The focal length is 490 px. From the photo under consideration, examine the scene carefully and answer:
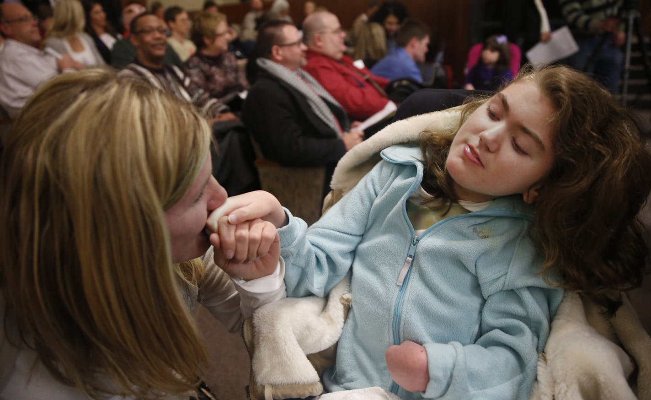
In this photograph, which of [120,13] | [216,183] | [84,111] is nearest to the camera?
[84,111]

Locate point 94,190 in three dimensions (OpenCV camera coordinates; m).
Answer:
(-0.27, -0.01, 0.57)

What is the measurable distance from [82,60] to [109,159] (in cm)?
361

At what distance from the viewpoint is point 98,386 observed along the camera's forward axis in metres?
0.70

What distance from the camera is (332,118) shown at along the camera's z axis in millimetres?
2494

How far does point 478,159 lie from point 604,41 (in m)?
3.12

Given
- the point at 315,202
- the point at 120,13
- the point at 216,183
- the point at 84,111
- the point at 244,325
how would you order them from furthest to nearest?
the point at 120,13 → the point at 315,202 → the point at 244,325 → the point at 216,183 → the point at 84,111

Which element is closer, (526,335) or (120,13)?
(526,335)

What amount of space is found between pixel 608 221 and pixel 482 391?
358 mm

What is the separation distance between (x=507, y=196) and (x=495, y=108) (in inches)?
6.7

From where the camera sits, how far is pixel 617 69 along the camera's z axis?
144 inches

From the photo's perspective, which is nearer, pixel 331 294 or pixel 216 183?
pixel 216 183

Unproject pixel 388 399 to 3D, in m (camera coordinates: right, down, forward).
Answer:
(0.11, 0.35, 0.85)

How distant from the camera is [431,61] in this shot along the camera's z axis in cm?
556

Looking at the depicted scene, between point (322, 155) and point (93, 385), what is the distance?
170 cm

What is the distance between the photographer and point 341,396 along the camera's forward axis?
0.85m

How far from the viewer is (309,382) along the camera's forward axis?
826 millimetres

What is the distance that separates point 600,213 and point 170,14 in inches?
198

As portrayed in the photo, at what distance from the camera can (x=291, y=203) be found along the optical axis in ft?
7.42

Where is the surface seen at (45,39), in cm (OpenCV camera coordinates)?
(-213, -122, 371)

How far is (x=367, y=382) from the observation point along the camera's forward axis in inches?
35.8

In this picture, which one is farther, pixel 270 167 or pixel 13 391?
pixel 270 167

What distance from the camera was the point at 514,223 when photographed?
91 centimetres
